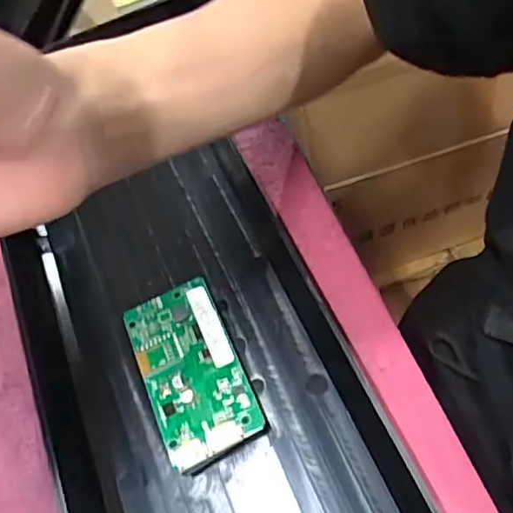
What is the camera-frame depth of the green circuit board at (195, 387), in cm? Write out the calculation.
Opposite edges: (153, 297), (224, 453)
True span across the line of sight ≈ 8.7 cm
Span in pixels = sqrt((224 - 153)^2 + (453 - 297)^2) = 171 px
Focal length ≈ 580 px
Depth = focal length * true span / span in pixels = 580 * 8.7 / 171 = 29.5 cm
